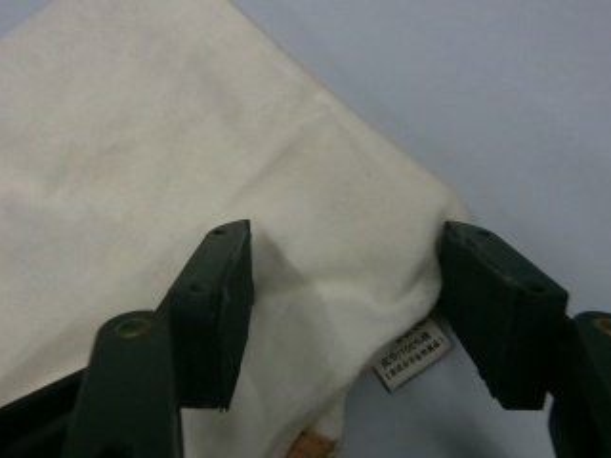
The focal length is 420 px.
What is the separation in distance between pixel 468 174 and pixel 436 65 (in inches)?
1.54

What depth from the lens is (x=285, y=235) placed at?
98 millimetres

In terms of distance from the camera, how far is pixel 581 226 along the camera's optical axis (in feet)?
0.364

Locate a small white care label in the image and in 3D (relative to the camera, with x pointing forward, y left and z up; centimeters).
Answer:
(413, 355), at (9.8, -2.6, -3.0)

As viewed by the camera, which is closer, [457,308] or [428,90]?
[457,308]

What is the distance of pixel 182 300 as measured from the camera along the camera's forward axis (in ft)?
0.222

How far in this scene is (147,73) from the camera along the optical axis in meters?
0.127

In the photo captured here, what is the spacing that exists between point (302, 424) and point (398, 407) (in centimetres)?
2.8

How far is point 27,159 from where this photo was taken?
122 millimetres

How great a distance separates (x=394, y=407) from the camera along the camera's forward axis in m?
0.100

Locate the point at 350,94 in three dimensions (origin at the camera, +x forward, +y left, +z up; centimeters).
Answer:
(13.0, -1.4, 4.2)

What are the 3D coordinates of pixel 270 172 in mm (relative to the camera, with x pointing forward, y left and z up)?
(105, 9, 14)

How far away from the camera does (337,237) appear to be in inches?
3.71

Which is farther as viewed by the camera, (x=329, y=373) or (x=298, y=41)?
(x=298, y=41)

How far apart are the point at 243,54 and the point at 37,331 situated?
0.093 metres

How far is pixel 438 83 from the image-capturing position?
0.129m

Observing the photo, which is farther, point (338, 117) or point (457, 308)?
point (338, 117)

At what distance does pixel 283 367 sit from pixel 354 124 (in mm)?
62
